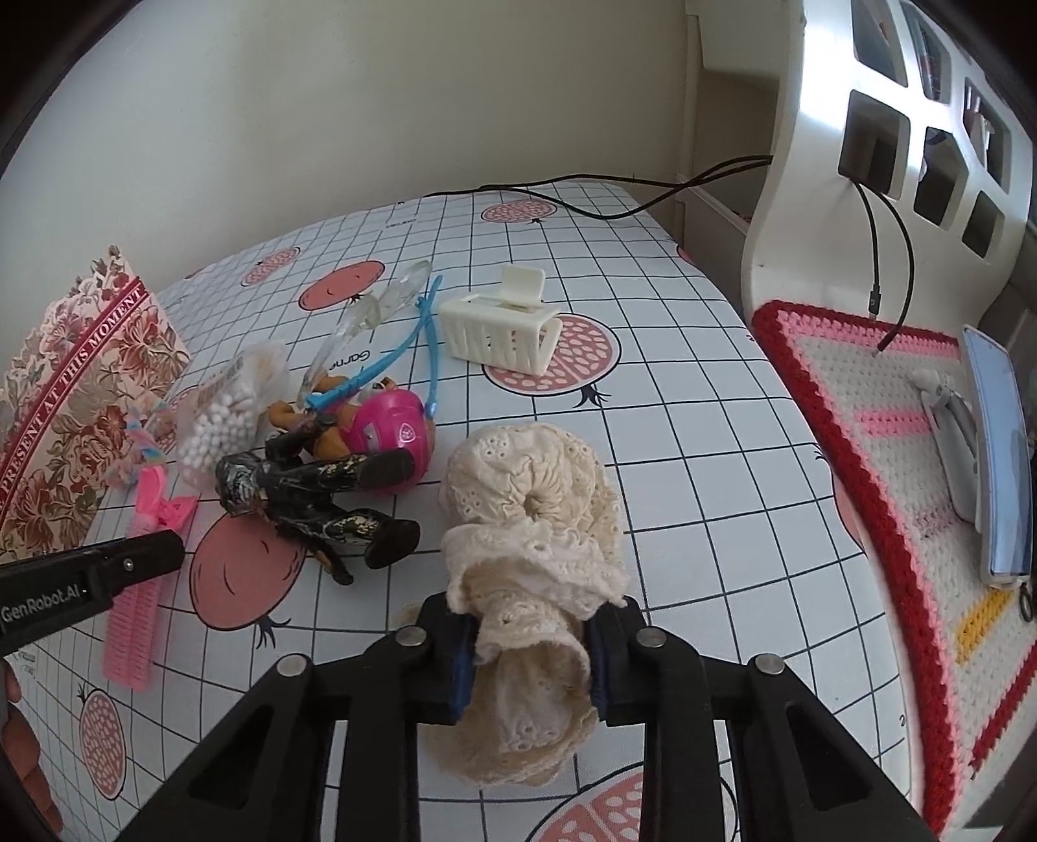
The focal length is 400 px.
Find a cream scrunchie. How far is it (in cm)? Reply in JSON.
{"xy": [535, 559], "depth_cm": 8.9}
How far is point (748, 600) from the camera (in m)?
0.12
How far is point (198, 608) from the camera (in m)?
0.12
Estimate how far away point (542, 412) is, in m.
0.17
